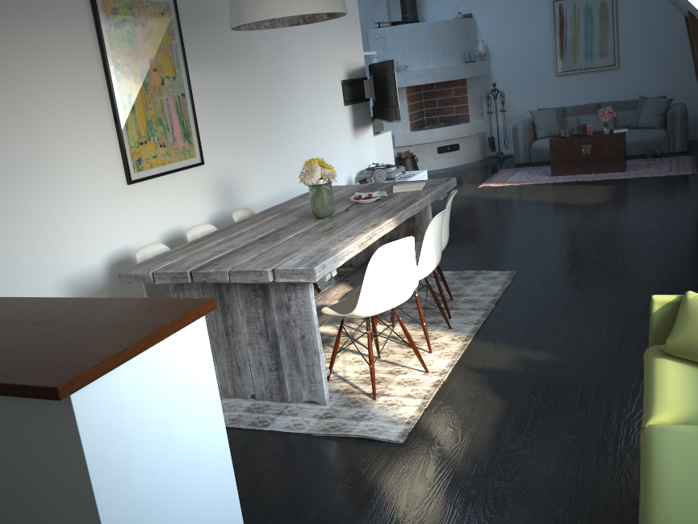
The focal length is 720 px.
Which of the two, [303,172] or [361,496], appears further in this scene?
[303,172]

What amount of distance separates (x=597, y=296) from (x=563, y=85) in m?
7.83

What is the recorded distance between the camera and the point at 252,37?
5.83 m

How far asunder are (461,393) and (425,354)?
1.88 ft

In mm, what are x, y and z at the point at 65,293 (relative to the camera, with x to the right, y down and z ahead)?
(-1587, 176, 4010)

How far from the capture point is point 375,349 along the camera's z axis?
14.1ft

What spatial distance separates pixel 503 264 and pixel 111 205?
3.04 m

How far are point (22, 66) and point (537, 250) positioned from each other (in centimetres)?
409

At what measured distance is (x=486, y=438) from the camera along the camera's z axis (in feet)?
10.2

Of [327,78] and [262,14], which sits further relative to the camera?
[327,78]

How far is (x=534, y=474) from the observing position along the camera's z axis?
2799 millimetres

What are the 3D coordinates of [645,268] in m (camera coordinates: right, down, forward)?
(2.13, 0.05, 5.14)

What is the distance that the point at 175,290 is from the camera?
3.81 meters

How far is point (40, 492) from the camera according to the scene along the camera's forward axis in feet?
6.72

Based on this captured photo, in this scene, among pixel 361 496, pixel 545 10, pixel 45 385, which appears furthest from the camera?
pixel 545 10

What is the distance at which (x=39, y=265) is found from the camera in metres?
3.85

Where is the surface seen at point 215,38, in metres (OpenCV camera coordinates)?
(-1.00, -1.68, 5.37)

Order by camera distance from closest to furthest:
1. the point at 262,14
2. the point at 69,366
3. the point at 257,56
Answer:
1. the point at 69,366
2. the point at 262,14
3. the point at 257,56

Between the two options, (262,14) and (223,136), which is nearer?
(262,14)

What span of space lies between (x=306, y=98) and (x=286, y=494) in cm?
451

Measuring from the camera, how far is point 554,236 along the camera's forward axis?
20.9 feet

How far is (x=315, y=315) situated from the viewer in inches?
138

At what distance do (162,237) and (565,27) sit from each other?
883 centimetres
